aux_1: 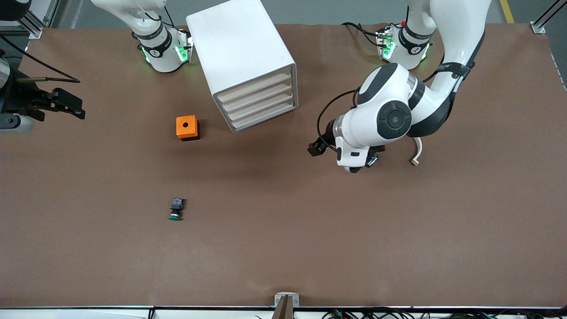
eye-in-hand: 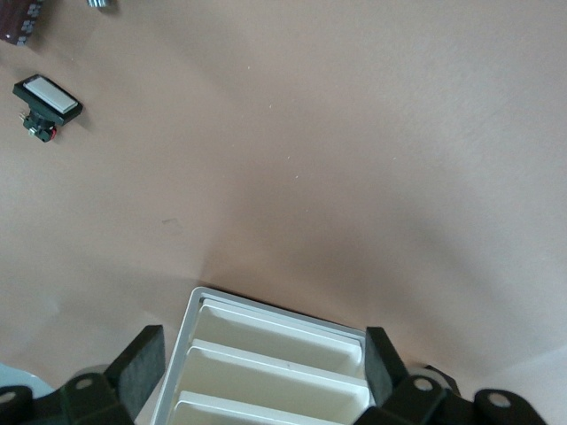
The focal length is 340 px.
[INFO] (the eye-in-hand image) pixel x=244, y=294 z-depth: 506 mm.
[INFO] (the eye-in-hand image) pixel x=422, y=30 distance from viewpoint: 309 mm.
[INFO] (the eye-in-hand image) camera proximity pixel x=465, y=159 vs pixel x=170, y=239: Pixel x=465, y=159.
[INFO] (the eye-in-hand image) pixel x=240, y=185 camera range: 407 mm.
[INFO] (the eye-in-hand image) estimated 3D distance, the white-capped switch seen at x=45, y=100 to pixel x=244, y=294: 336 mm.
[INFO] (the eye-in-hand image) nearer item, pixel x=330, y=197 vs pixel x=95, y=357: Pixel x=330, y=197.
